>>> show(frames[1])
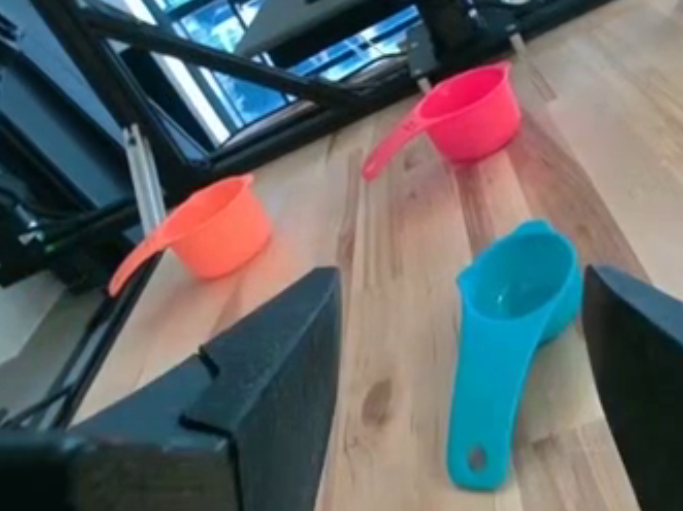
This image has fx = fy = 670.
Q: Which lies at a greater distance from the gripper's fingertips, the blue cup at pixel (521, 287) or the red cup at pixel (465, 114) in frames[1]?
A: The red cup
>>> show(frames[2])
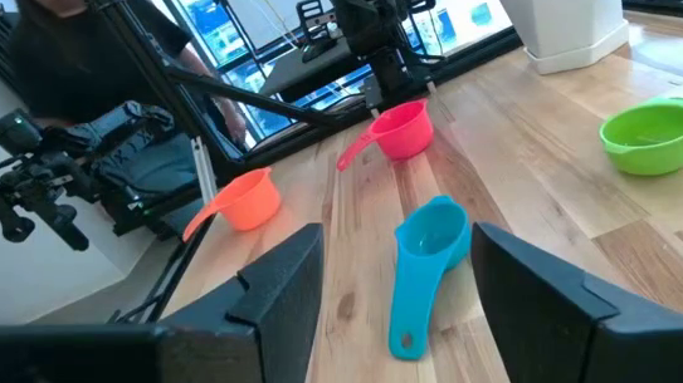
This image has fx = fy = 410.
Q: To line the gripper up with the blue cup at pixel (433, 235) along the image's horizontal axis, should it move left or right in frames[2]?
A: Right
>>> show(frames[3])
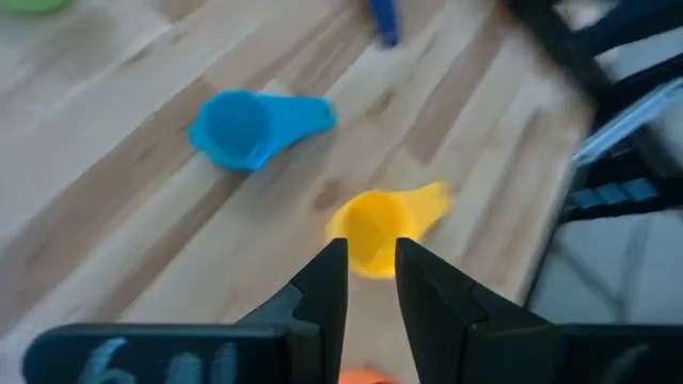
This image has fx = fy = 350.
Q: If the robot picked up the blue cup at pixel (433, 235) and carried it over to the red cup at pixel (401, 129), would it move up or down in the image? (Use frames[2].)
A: Up
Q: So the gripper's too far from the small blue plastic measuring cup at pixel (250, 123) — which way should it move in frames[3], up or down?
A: Up
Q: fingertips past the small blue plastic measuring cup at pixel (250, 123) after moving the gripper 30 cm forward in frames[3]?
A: Yes
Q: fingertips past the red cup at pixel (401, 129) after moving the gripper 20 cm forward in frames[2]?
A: No
